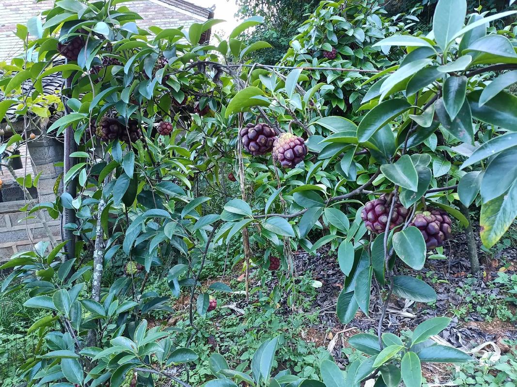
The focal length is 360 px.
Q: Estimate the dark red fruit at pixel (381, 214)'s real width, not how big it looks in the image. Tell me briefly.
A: 9.0 cm wide.
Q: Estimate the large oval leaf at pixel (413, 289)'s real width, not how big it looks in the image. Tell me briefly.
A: 4.4 cm wide.
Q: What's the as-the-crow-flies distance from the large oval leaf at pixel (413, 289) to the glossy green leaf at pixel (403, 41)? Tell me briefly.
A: About 44.9 cm, straight-line.
